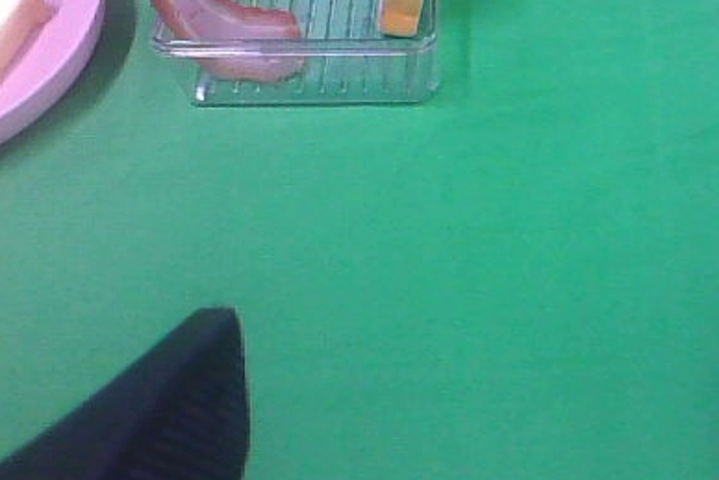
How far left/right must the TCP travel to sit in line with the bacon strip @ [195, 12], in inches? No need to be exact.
5 inches left

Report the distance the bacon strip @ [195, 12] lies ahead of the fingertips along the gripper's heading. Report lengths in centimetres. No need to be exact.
34 centimetres

